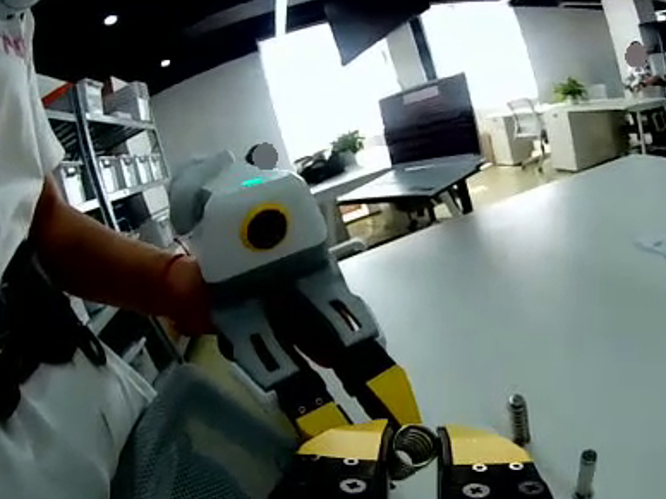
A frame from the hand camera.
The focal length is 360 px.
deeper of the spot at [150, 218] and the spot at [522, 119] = The spot at [522, 119]
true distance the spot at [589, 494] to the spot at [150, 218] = 3.3 metres
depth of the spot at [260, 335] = 0.2 metres
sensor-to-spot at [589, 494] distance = 0.2 metres
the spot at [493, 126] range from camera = 4.1 metres
